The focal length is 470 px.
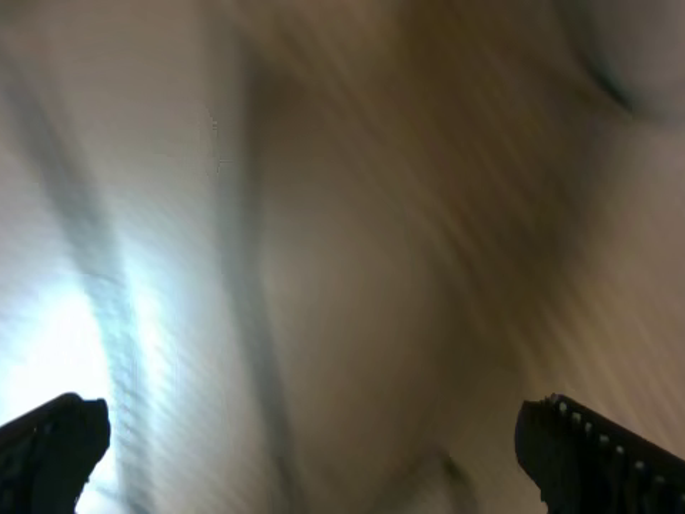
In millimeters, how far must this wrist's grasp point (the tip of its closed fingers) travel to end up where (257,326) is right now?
121

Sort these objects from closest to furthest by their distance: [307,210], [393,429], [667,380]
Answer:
1. [307,210]
2. [393,429]
3. [667,380]

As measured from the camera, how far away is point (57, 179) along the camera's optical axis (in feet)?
0.58

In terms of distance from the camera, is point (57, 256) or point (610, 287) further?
point (610, 287)

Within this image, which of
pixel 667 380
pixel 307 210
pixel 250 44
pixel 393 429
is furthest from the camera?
pixel 667 380

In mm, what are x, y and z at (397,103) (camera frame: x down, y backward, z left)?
(-66, -202, -23)

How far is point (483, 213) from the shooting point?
22.4 centimetres

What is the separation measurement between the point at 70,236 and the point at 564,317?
24.1 cm

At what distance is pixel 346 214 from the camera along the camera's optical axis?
20.9cm

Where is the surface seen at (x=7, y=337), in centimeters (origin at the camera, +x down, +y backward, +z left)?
(3.4, -18.7, 14.2)

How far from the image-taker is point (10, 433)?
0.07m

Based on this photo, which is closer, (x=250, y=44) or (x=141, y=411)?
(x=250, y=44)

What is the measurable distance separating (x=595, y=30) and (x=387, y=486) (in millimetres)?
246

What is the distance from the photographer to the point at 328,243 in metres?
0.21

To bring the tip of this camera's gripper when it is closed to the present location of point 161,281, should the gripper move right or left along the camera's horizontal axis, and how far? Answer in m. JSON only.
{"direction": "left", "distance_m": 0.072}

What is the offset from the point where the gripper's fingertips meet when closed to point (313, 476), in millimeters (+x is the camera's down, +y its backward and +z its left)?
(80, -144, 9)

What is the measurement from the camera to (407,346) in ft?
0.76

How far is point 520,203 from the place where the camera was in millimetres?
228

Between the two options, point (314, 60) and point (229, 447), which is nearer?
point (314, 60)

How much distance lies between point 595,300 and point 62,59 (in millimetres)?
272

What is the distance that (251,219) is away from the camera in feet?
0.66

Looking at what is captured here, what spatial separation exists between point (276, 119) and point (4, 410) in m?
0.17

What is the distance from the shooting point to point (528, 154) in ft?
0.73

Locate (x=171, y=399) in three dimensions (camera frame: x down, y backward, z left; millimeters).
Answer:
(66, -211, 79)

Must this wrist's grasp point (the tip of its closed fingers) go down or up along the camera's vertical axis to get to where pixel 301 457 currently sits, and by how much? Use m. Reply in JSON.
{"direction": "down", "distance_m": 0.068}

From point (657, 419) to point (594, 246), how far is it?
123 mm

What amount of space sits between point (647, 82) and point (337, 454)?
23.7cm
